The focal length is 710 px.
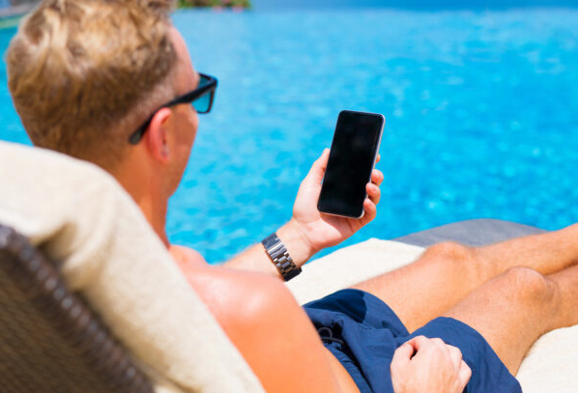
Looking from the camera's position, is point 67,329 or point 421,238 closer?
point 67,329

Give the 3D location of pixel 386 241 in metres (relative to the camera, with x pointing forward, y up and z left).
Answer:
(3.26, -0.21, -0.45)

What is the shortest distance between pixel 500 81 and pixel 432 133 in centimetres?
199

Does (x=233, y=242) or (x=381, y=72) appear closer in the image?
(x=233, y=242)

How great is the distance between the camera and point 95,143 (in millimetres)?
1191

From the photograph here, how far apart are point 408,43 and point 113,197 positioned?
986cm

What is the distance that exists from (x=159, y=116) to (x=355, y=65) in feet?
27.4

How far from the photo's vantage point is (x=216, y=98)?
8.22 metres

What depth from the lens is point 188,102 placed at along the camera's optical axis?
1.24m

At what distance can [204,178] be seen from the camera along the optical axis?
6.13 meters

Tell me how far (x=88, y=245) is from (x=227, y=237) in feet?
13.5

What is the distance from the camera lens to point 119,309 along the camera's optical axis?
1.09 meters

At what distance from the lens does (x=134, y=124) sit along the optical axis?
118 centimetres

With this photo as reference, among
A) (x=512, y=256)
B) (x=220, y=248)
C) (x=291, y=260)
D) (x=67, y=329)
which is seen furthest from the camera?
(x=220, y=248)

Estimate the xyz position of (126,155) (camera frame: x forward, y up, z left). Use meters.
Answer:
(1.21, 0.07, 0.28)

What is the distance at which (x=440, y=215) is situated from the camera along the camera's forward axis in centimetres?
537

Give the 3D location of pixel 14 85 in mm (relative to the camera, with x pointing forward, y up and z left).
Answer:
(1181, 184, 453)

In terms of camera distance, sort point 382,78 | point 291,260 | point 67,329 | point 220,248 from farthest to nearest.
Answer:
point 382,78, point 220,248, point 291,260, point 67,329

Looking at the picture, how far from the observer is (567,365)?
2.18 m

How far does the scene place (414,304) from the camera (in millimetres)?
2317

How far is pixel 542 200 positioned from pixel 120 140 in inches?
192

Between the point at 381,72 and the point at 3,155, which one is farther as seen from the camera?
the point at 381,72

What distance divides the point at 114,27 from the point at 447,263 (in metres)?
1.64
